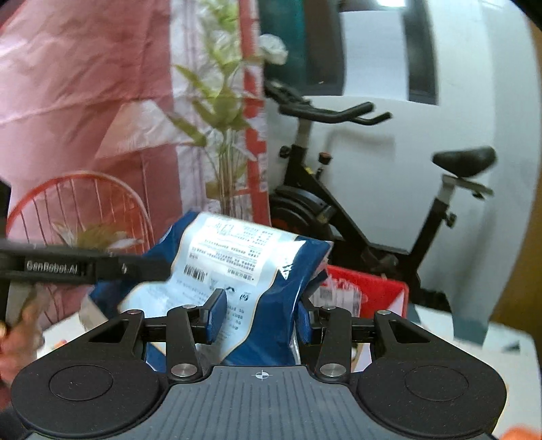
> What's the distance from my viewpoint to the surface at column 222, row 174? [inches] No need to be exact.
31
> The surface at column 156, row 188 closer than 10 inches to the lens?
No.
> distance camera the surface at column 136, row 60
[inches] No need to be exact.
17
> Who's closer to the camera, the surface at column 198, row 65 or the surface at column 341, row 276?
surface at column 341, row 276
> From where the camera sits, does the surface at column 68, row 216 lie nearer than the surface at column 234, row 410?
No.
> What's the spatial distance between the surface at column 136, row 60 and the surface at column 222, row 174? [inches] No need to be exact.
18
